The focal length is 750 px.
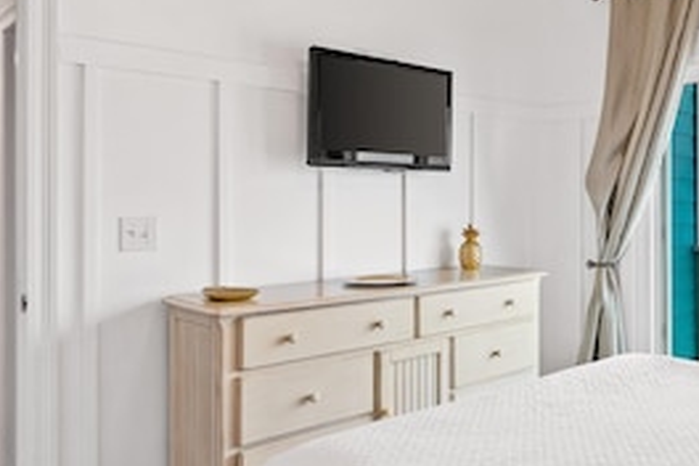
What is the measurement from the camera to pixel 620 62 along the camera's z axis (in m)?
3.60

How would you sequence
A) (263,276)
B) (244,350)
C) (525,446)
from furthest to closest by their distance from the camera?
1. (263,276)
2. (244,350)
3. (525,446)

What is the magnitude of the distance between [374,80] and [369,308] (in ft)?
3.45

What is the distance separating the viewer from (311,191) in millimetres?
3399

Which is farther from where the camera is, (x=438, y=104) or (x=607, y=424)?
(x=438, y=104)

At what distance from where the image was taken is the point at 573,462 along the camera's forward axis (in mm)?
1460

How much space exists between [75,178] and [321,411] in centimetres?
117

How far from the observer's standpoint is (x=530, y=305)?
3538 mm

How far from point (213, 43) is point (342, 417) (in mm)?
1518

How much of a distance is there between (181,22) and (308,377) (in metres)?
1.41

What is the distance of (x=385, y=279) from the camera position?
3.33 m

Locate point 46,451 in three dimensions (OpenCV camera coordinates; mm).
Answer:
(-944, 711, 2862)

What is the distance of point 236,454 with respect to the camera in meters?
2.72

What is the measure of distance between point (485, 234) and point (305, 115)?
1.25m

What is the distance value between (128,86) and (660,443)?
2.23m

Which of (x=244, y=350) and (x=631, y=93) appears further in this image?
(x=631, y=93)

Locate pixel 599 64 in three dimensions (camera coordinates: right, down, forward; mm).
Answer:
(1343, -909, 3807)

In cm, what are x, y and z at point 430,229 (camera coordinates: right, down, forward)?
(42, -2, 380)

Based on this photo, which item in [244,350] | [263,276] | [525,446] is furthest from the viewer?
[263,276]

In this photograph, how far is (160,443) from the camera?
3.08 metres

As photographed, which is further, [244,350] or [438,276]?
[438,276]

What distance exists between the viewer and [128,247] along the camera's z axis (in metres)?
2.97

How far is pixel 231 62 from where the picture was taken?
124 inches
